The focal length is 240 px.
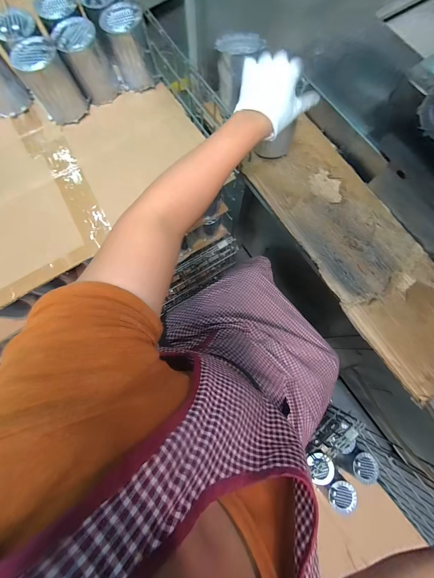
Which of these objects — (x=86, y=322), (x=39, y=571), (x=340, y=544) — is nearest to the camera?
(x=39, y=571)

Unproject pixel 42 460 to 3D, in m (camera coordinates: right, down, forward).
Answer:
(-0.089, 0.087, 0.123)

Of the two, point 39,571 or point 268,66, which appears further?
point 268,66

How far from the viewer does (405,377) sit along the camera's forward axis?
0.415 meters

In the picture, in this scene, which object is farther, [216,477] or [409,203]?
[409,203]

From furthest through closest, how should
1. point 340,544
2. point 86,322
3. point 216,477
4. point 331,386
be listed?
point 340,544
point 331,386
point 216,477
point 86,322

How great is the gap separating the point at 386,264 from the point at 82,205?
631 millimetres

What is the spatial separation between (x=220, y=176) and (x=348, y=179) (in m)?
0.336

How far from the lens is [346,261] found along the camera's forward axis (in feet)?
1.544

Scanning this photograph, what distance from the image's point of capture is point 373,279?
464 mm

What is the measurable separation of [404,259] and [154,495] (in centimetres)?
55.5

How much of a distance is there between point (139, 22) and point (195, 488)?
0.756 meters

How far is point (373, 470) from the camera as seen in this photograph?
0.748m

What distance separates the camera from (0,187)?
51.7 centimetres

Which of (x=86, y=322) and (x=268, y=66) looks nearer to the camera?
(x=86, y=322)

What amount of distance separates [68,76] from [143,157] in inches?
7.93

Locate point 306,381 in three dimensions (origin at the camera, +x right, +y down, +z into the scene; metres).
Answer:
(0.205, 0.211, 0.551)

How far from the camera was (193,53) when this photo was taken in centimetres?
46.2

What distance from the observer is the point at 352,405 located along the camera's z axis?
1.062 metres

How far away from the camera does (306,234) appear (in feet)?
1.578

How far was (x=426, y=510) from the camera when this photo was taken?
0.640 meters

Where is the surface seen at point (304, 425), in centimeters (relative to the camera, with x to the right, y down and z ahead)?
(17.9, 28.0, 49.1)

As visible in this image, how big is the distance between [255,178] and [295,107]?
0.147 m
